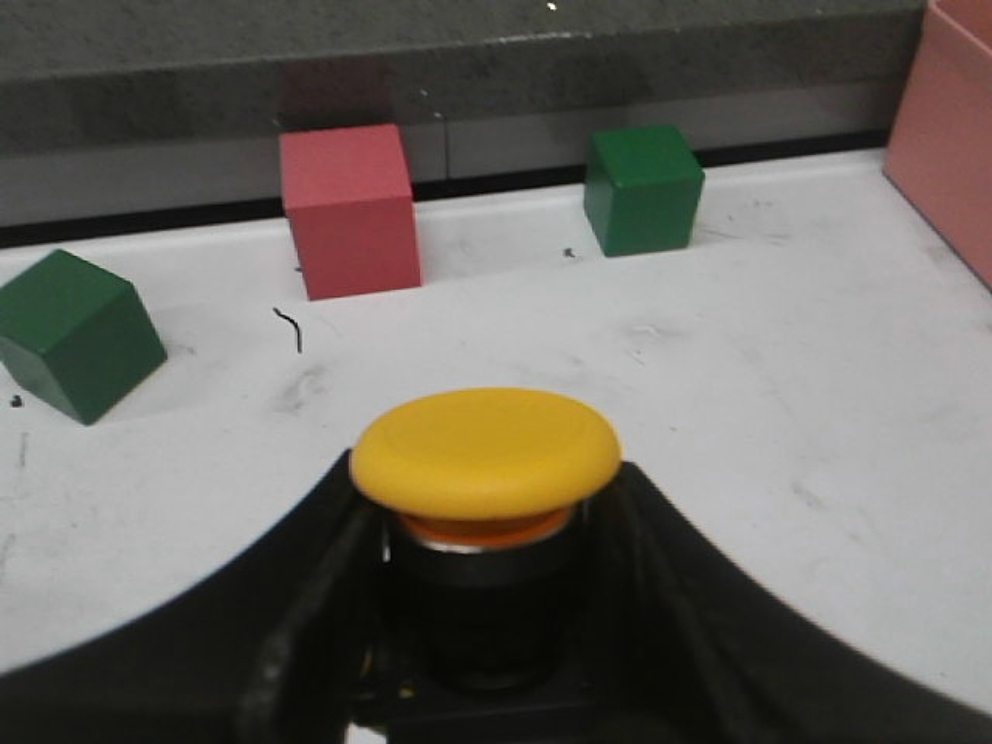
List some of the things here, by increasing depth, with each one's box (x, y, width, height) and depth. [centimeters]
green block: [0, 250, 166, 175]; 31.4 cm
red block: [281, 124, 141, 175]; 35.3 cm
green block: [584, 126, 120, 130]; 38.6 cm
pink box: [885, 0, 107, 285]; 41.5 cm

